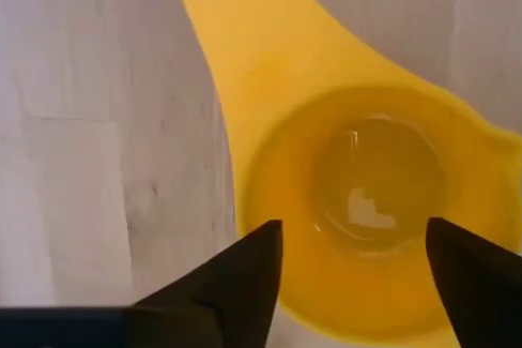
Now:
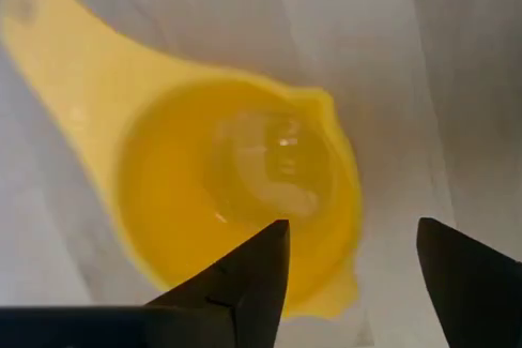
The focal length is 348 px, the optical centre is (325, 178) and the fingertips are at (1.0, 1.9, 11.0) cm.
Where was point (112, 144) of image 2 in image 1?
[264, 125]
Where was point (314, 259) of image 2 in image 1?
[404, 300]
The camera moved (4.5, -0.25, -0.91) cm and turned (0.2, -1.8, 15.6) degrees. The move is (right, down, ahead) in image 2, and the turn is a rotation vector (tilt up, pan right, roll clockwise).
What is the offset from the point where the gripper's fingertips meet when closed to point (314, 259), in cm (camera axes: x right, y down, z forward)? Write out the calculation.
Match in image 1: (404, 300)
Lens distortion: small
Without the rotation = (404, 300) rotated by (-0.2, 1.8, -15.6) degrees = (446, 275)
Disparity in x = 446 - 314 = 132 px
Pixels from centre = 446 - 325 = 121 px
Depth = (focal length · move right - pixels from centre · move ahead) / disparity = (348 · 4.5 - 121 · (-0.91)) / 132 = (1566 - (-110.11)) / 132 = 1676.11 / 132 = 12.7 cm
Right of the camera = (x - centre x) · depth / focal length = (314 - 325) · 12.7 / 348 = -0.4 cm
Down from the camera = (y - centre y) · depth / focal length = (259 - 178) · 12.7 / 348 = 3.0 cm
From the fingertips = (right, down, depth) - fingertips = (-0.4, 3.0, 12.7) - (1.0, 1.9, 11.0) = (-1.4, 1.1, 1.7) cm
Between the fingers? maybe
